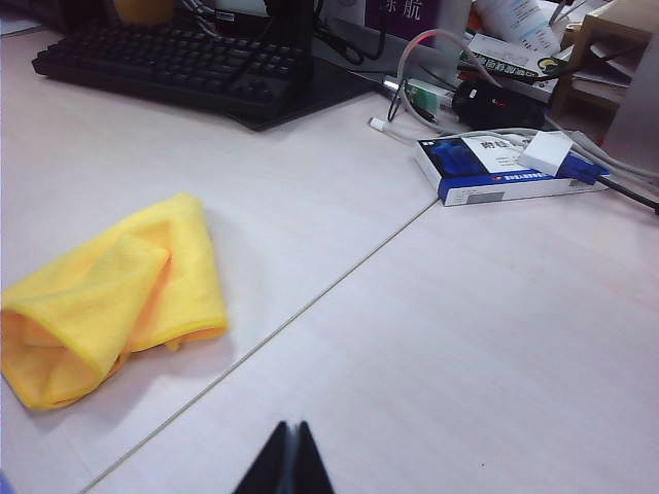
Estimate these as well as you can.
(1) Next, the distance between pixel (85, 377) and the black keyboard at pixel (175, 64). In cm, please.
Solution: That's roughly 44.7 centimetres.
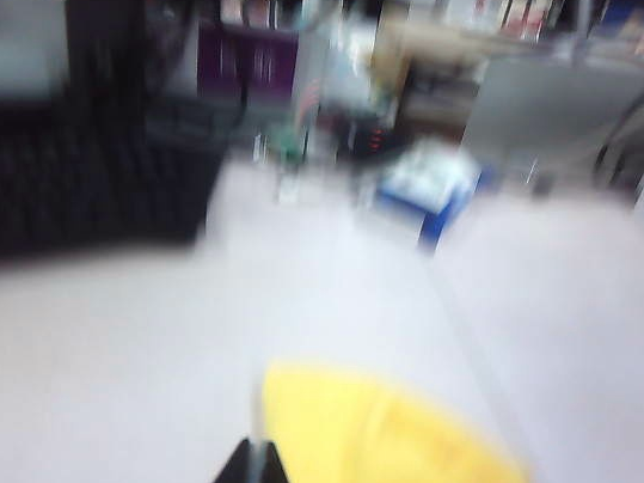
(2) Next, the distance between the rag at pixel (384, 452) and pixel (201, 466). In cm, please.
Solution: That's roughly 11.0 centimetres.
